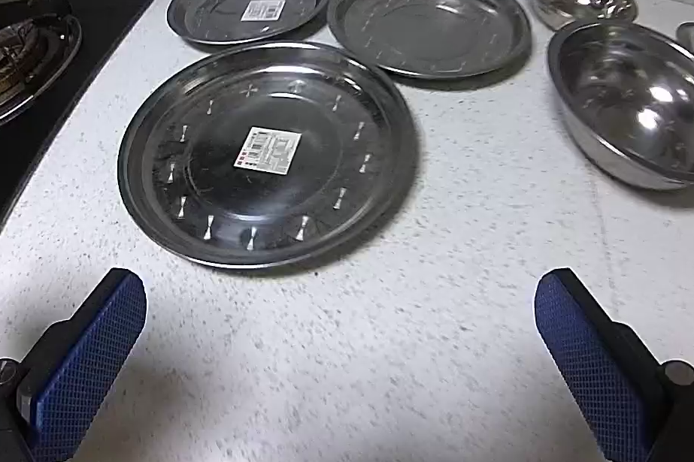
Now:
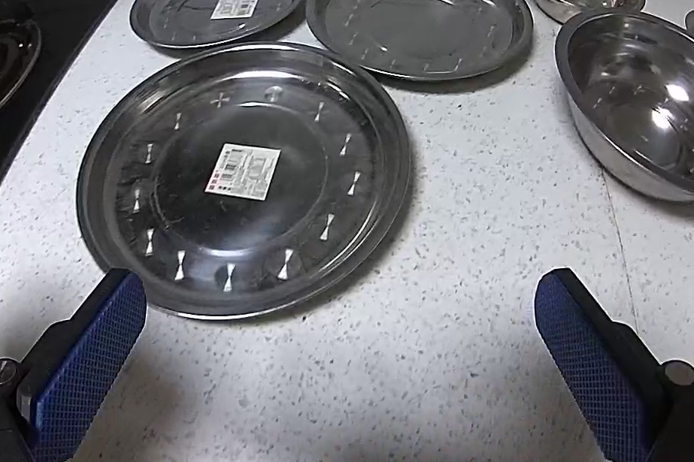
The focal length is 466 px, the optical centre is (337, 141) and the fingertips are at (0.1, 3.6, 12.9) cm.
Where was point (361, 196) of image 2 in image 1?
[370, 174]
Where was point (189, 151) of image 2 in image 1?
[219, 133]
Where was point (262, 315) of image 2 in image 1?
[279, 266]
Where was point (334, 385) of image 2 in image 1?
[340, 332]
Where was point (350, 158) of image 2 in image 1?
[362, 143]
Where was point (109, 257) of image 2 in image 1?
[146, 217]
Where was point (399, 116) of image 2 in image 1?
[407, 108]
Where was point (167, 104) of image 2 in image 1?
[201, 92]
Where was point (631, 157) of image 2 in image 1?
[617, 150]
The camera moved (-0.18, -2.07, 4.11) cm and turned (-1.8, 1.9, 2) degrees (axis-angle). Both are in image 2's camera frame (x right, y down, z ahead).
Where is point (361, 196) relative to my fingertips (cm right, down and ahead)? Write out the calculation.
Match in image 1: (370, 174)
Lens distortion: small
Without the rotation = (370, 174) rotated by (1.8, -1.9, -2) degrees = (355, 158)
Disparity in y = 158 − 196 = -38 px
Pixels from centre = 158 − 141 = 17 px
Depth = (focal length × move down − pixels from centre × move ahead) / disparity = (466 × (-2.07) − 17 × 4.11) / (-38) = (-964.62 − 69.87) / (-38) = -1034.49 / (-38) = 27.2 cm
Right of the camera = (x − centre x) × depth / focal length = (361 − 337) × 27.2 / 466 = 1.4 cm
Down from the camera = (y − centre y) × depth / focal length = (196 − 141) × 27.2 / 466 = 3.2 cm
From the fingertips = (right, down, depth) − fingertips = (1.4, 3.2, 27.2) − (0.1, 3.6, 12.9) = (1.3, -0.4, 14.3) cm
Between the fingers? no
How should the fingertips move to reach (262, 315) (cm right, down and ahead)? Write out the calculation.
Match in image 1: (279, 266)
Lens distortion: too large to triangulate
Depth ≈ 21.9 cm
Right of the camera ≈ -3.8 cm
Down from the camera ≈ 8.7 cm
From the fingertips = (right, down, depth) − fingertips = (-3.8, 8.7, 21.9) − (0.1, 3.6, 12.9) = (-3.9, 5.1, 9.0) cm
Between the fingers? no
